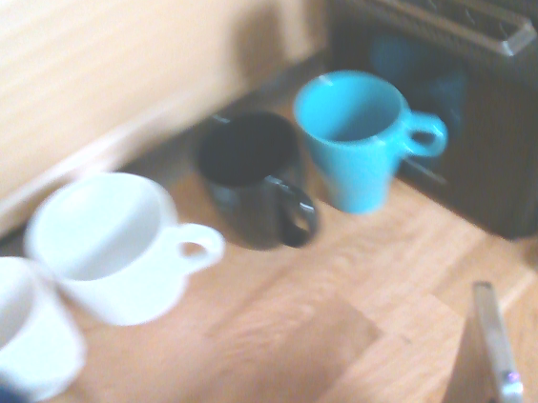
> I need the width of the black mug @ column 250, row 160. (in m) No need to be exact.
0.07 meters wide.
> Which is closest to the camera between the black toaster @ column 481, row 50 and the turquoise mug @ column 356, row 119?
That's the black toaster.
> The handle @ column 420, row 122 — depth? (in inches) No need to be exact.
Roughly 17 inches from the viewpoint.
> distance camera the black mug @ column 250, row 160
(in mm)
About 484 millimeters from the camera.
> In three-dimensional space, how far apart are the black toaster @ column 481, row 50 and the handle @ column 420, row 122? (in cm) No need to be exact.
Around 8 centimeters.
